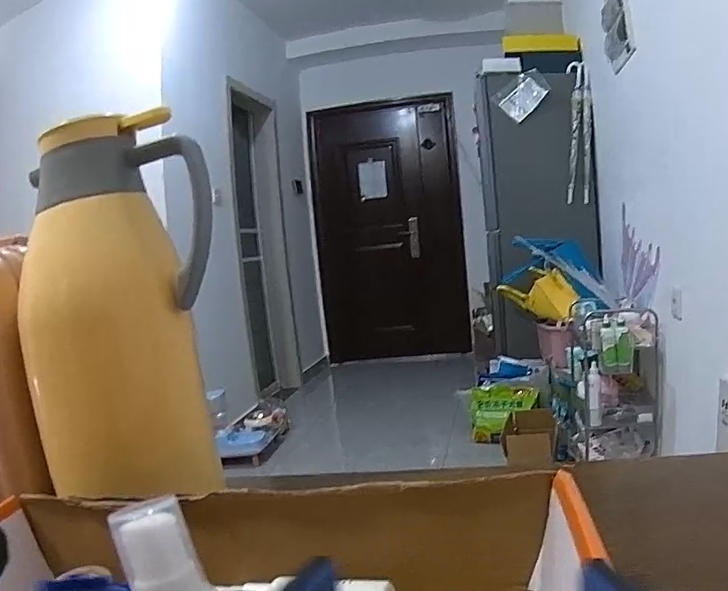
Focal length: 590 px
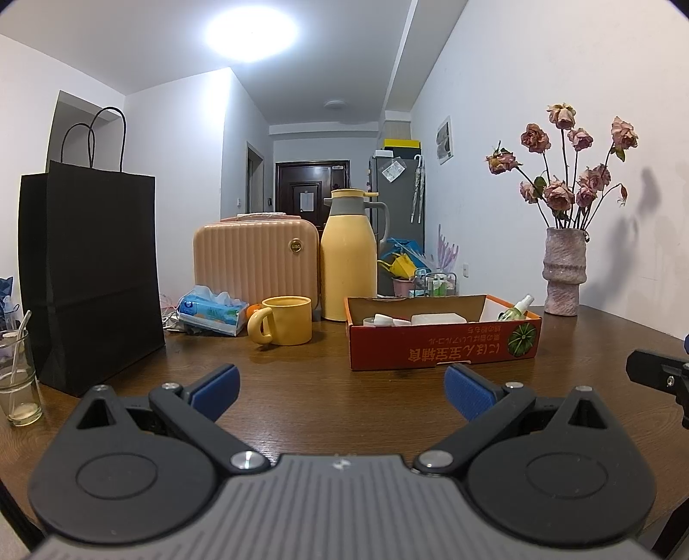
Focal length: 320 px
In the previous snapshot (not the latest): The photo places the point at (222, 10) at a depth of 331 cm.
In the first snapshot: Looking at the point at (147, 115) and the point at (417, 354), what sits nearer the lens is the point at (147, 115).
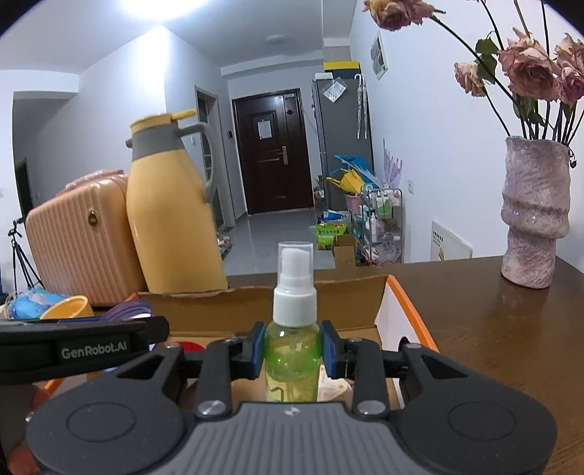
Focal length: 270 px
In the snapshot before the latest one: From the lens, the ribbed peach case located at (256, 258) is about 72 cm away.
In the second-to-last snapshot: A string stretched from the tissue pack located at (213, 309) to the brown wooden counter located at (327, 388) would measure 33 cm.
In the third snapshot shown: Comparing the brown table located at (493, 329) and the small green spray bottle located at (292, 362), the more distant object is the brown table.
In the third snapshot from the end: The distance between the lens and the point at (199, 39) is 302 cm.
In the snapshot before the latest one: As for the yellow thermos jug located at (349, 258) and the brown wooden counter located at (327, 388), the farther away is the yellow thermos jug.
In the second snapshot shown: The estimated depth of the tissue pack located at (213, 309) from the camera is 62 cm.
